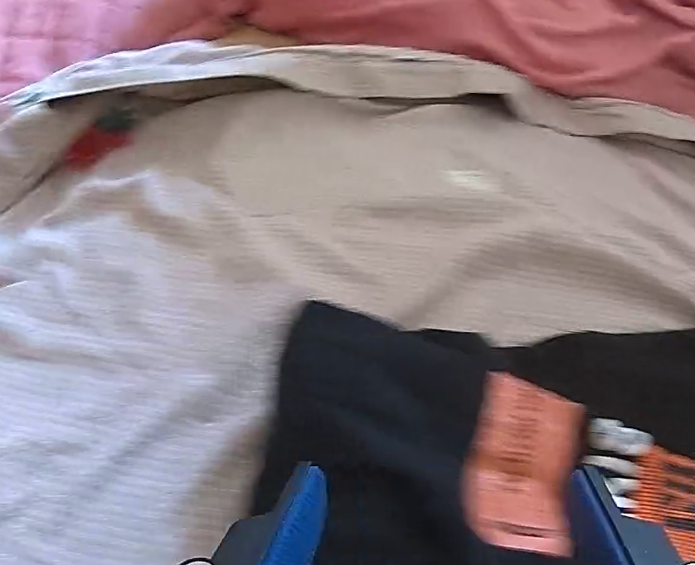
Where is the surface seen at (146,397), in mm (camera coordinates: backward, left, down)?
(-212, 91, 48)

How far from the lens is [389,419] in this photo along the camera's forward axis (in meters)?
0.17

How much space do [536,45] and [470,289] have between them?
26.9cm

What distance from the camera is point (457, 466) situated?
0.17 m

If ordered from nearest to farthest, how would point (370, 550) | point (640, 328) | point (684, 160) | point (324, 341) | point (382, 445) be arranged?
1. point (370, 550)
2. point (382, 445)
3. point (324, 341)
4. point (640, 328)
5. point (684, 160)

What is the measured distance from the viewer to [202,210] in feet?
0.94

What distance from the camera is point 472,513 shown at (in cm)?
15.4

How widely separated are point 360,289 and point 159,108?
20.4cm

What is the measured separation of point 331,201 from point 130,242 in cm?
12.1

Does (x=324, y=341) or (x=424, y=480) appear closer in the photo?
(x=424, y=480)

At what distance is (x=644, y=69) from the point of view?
1.357 ft

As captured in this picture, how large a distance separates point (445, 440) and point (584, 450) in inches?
2.37

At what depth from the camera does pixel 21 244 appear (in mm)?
255

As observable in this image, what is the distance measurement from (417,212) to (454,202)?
0.081ft

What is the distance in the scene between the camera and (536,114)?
40.8cm

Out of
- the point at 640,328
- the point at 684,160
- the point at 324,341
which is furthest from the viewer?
the point at 684,160

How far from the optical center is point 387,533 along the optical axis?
0.14 m

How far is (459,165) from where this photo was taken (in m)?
0.34

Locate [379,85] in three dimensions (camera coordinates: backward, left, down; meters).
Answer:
(-0.370, -0.019, -0.150)

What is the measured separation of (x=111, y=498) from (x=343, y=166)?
240 millimetres

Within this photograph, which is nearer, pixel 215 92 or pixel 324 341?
pixel 324 341

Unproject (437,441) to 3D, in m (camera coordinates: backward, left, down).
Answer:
(-0.170, -0.031, 0.056)

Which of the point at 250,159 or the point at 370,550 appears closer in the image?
the point at 370,550
